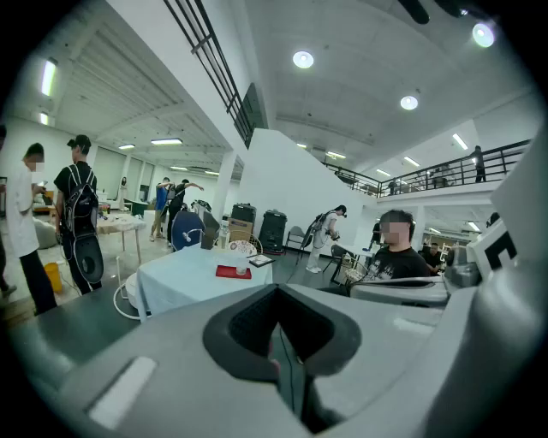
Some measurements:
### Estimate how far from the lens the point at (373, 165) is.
5.34 m

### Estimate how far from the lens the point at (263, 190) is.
3.64 m

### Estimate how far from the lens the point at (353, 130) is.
4.71 m

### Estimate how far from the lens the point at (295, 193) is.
3.63 m

